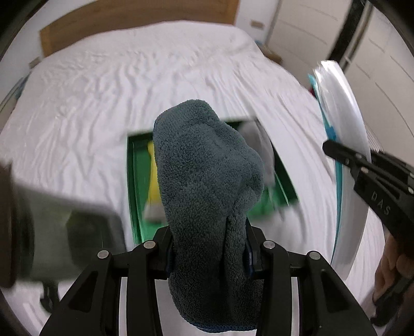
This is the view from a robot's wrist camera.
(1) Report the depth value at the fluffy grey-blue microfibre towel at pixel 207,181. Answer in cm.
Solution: 8.1 centimeters
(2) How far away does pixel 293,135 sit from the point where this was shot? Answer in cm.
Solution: 33.4 centimeters
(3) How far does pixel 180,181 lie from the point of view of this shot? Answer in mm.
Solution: 81 millimeters
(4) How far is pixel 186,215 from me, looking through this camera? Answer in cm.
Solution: 7.5 centimeters
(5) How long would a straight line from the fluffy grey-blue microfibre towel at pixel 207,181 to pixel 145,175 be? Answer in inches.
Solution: 7.4 inches
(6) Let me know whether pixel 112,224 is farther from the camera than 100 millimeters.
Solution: yep
